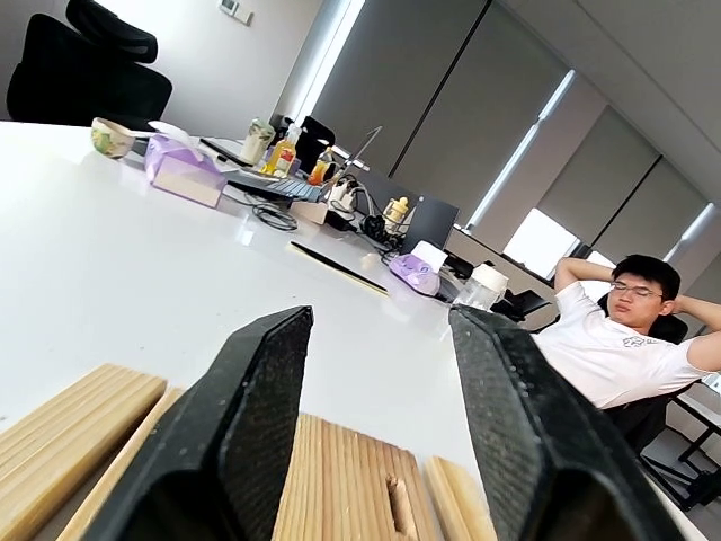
**From the camera's point of view, how much farther is the point at x=240, y=253 than the point at x=206, y=311?**
6.4 inches

**please estimate depth for the point at x=94, y=346**
8.5 inches

**what depth is the point at x=16, y=411 at**
6.3 inches

**Let me know the depth of the point at x=54, y=458.**
5.3 inches

**I want to know how far the point at x=285, y=468 is from the camera.**
3.1 inches

**Depth reading at the point at x=103, y=277?**
10.9 inches

**Q: distance between the point at x=240, y=253 and the point at x=206, y=311?**
7.1 inches

